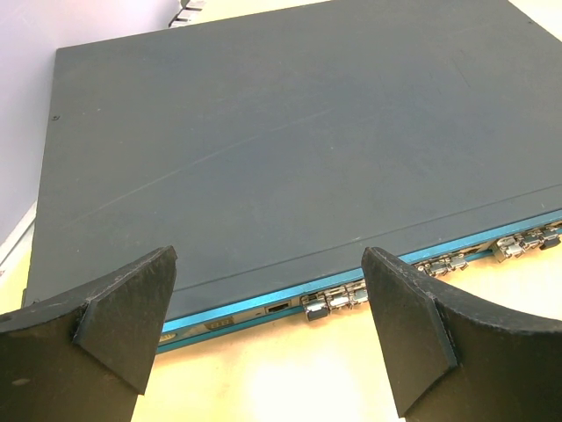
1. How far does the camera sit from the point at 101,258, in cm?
It's about 19.9 cm away.
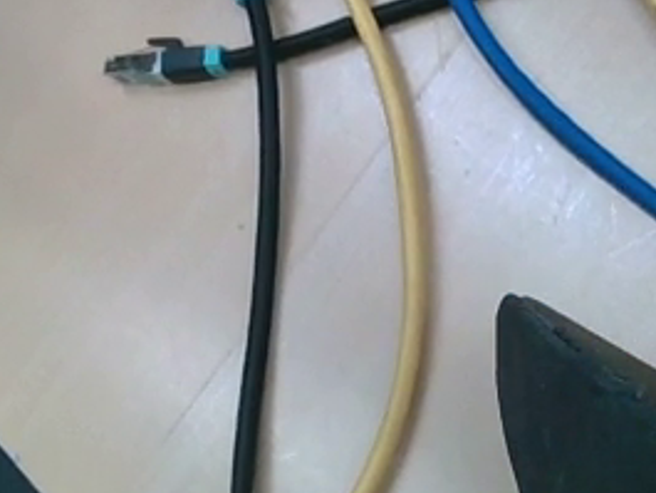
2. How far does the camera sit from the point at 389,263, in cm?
It's about 28.5 cm away.
